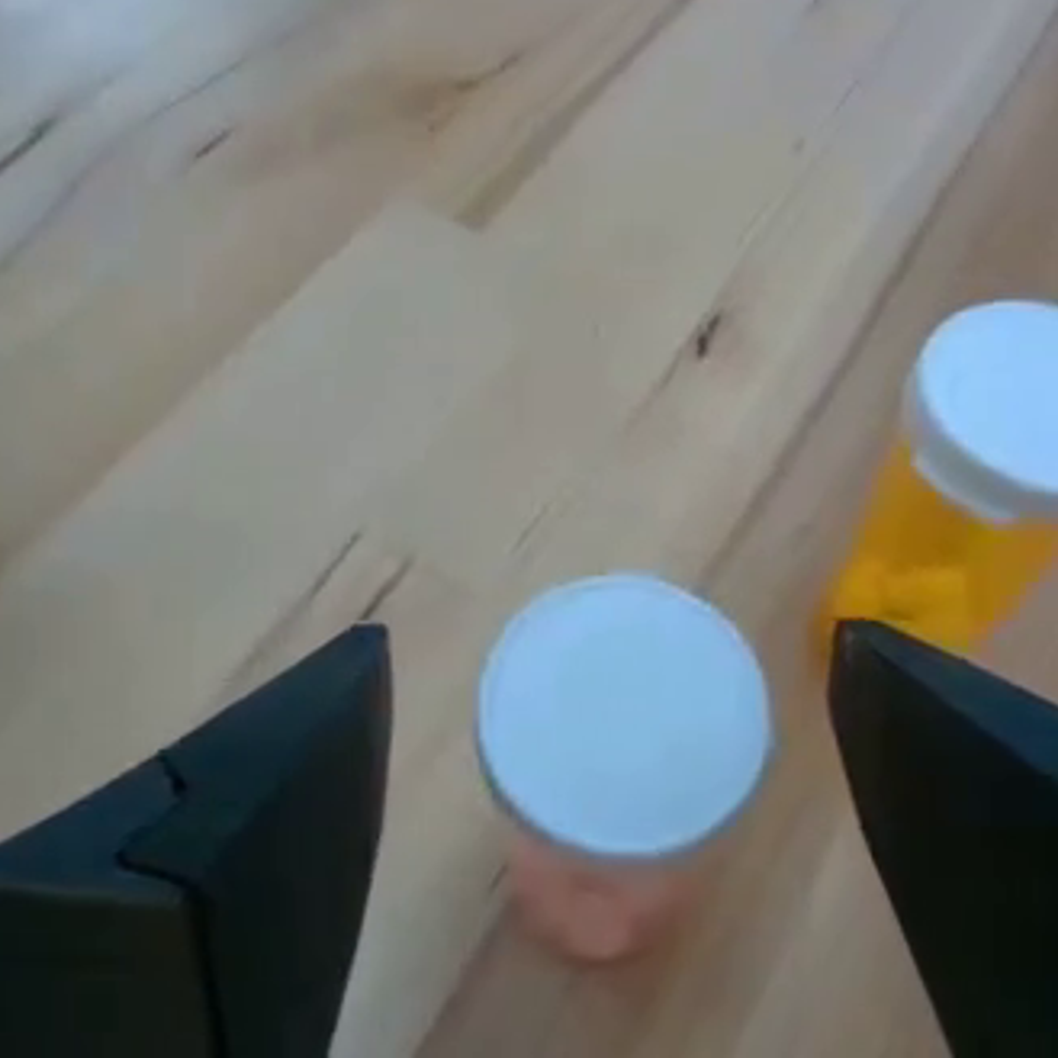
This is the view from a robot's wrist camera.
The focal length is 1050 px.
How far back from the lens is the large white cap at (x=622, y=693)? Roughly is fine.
About 4 inches.

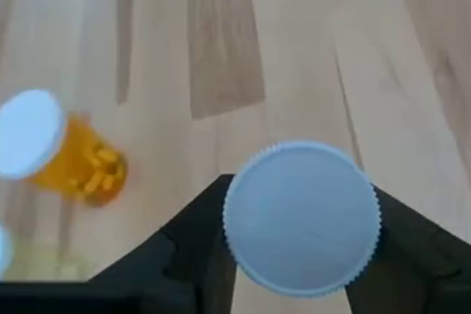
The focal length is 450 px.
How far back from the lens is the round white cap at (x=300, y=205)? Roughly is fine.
About 3 inches.

